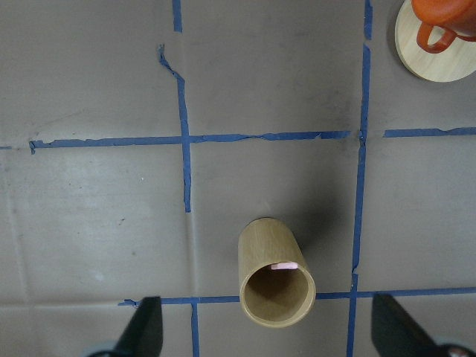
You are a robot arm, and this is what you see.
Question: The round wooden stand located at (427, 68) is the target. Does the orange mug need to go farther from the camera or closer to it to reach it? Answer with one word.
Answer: Farther

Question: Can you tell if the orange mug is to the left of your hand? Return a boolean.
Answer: False

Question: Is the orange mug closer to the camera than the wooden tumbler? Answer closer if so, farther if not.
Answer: Closer

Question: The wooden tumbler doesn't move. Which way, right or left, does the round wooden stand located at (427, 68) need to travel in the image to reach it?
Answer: Left

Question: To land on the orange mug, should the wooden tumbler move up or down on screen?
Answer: Up

